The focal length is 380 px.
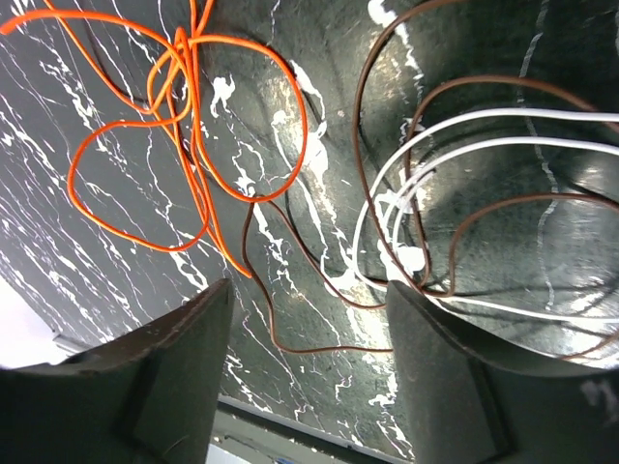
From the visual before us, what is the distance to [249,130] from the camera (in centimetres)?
16.9

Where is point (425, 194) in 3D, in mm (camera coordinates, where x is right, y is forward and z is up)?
(43, 144, 16)

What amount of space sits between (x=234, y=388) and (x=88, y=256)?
192 millimetres

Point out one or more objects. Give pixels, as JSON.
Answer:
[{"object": "white cable", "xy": [513, 113]}]

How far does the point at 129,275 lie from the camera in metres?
0.340

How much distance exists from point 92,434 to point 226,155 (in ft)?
0.478

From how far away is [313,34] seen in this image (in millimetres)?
129

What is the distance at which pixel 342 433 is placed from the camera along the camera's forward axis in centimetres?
31.4

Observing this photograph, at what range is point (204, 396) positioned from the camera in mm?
107

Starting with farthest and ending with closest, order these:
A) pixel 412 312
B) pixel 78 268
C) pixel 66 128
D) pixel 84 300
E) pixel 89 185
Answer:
pixel 84 300, pixel 78 268, pixel 89 185, pixel 66 128, pixel 412 312

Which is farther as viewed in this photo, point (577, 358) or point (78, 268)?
point (78, 268)

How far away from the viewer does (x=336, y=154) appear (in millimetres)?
153

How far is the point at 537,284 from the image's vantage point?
14.3 centimetres

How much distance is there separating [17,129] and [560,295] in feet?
1.172

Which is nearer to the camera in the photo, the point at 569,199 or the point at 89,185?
the point at 569,199

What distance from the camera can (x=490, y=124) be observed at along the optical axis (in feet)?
0.385

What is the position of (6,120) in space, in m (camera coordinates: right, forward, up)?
(-0.229, 0.280, 0.087)
